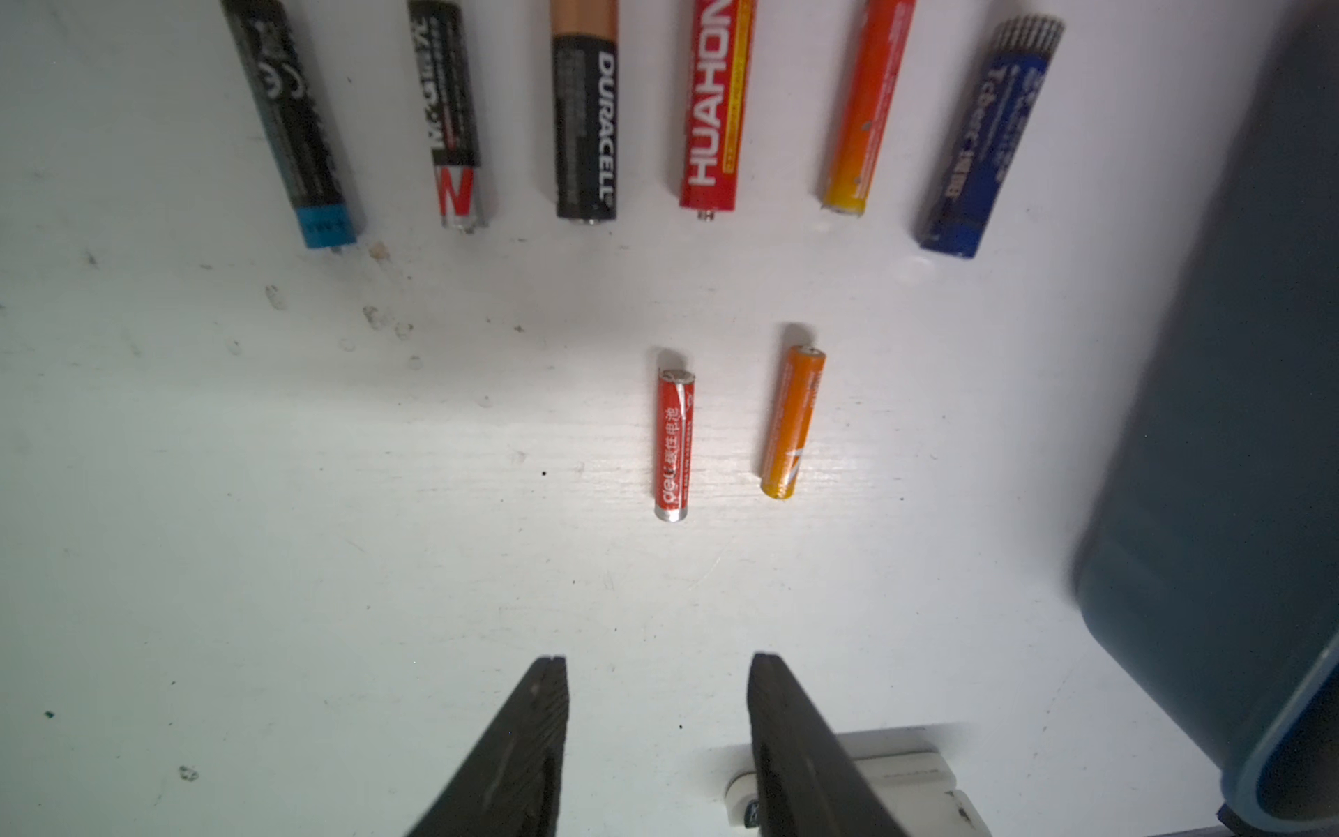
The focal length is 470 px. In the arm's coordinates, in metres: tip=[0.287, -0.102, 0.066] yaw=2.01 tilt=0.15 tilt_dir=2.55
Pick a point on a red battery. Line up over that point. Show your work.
Red battery: pixel (674, 443)
Where the gripper would land: (640, 510)
Offset right in the picture ≈ 0.009 m
Offset up in the picture ≈ 0.027 m
Picture right, in the arm's axes = (cos(yaw), sin(yaw)) = (cos(2.01), sin(2.01)) = (-0.425, 0.905)
Picture up, in the arm's axes = (-sin(yaw), cos(yaw)) = (-0.905, -0.425)
Move = offset right · picture right + offset up · picture up = 0.009 · (-0.425, 0.905) + 0.027 · (-0.905, -0.425) = (-0.028, -0.003) m
New position = tip + move = (0.287, -0.102) + (-0.028, -0.003) = (0.259, -0.105) m
Length of the move = √((-0.028)² + (-0.003)²) = 0.028 m
Lined up before the move (within 0.02 m)? 0.028 ≥ 0.02, so no
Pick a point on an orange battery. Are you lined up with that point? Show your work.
Orange battery: pixel (791, 423)
Where the gripper would land: (640, 510)
Offset right in the picture ≈ 0.043 m
Offset up in the picture ≈ 0.030 m
Picture right, in the arm's axes = (cos(yaw), sin(yaw)) = (cos(2.01), sin(2.01)) = (-0.425, 0.905)
Picture up, in the arm's axes = (-sin(yaw), cos(yaw)) = (-0.905, -0.425)
Move = offset right · picture right + offset up · picture up = 0.043 · (-0.425, 0.905) + 0.030 · (-0.905, -0.425) = (-0.045, 0.026) m
New position = tip + move = (0.287, -0.102) + (-0.045, 0.026) = (0.242, -0.076) m
Length of the move = √((-0.045)² + 0.026²) = 0.052 m
Lined up (within 0.02 m)? 0.052 ≥ 0.02, so no
